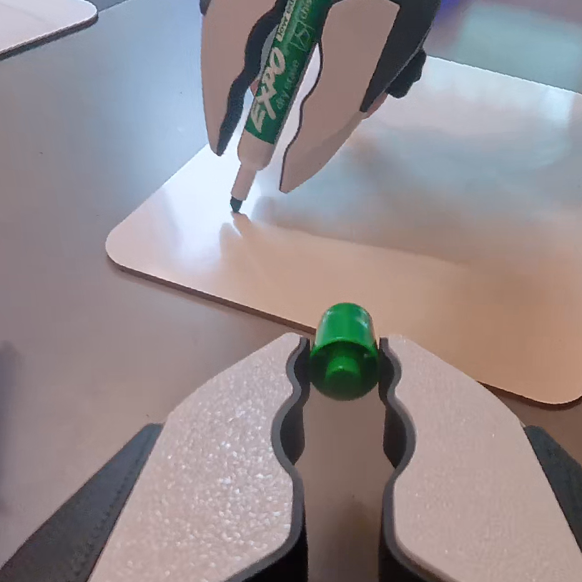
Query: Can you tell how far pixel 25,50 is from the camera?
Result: 40.8 centimeters.
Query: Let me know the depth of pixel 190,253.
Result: 25.4 centimeters.
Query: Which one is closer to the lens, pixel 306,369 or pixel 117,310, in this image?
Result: Pixel 306,369.
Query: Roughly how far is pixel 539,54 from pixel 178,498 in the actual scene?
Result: 52.1 centimeters.
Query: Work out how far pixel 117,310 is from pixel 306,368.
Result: 12.9 centimeters.
